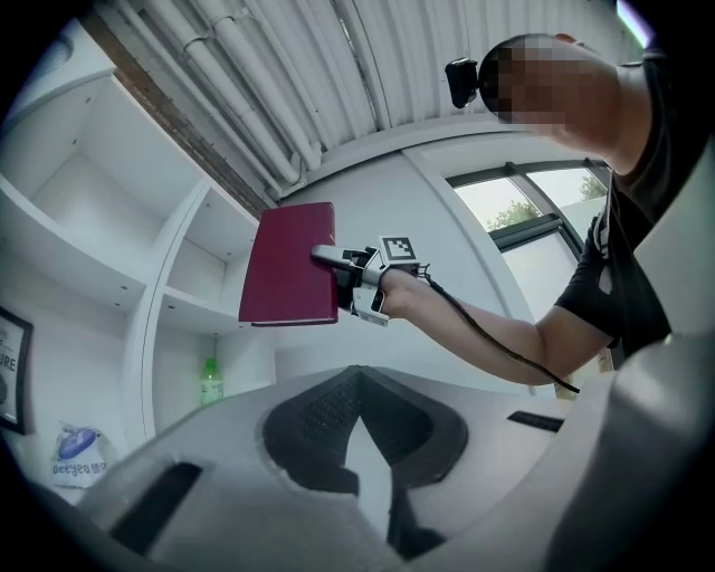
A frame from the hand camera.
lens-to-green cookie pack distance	can't see any green cookie pack
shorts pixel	not in this picture
estimated 3D distance, the book located at (x=291, y=268) to the point at (x=419, y=150)	133.8 centimeters
straight-line distance the point at (x=257, y=359) to the point at (x=346, y=201)	98.1 centimeters
